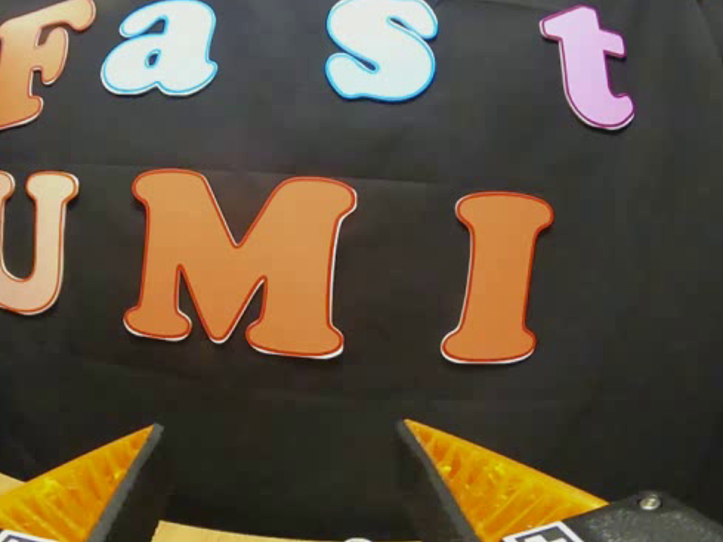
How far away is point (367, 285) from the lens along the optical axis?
0.72 meters

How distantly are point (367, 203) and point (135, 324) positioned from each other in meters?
0.45

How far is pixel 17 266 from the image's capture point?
0.71m

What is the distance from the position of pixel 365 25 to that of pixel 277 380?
2.245ft

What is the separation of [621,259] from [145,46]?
0.94 metres

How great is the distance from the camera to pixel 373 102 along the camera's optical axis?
0.71 meters

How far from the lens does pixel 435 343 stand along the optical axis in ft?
2.40

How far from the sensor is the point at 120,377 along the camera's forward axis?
2.413 ft

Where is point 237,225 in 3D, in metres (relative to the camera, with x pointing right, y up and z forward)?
(-0.193, 0.080, 0.716)

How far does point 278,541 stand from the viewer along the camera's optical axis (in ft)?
2.23

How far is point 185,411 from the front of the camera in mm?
741

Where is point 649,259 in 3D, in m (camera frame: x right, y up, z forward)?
(0.519, 0.007, 0.730)

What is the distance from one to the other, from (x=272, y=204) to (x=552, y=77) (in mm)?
543

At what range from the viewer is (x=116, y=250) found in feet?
2.35

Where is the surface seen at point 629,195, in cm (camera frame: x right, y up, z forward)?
(47.6, 13.0, 72.4)

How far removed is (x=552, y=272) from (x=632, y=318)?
0.20 meters

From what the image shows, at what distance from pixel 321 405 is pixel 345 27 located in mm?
713

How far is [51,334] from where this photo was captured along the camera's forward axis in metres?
0.73
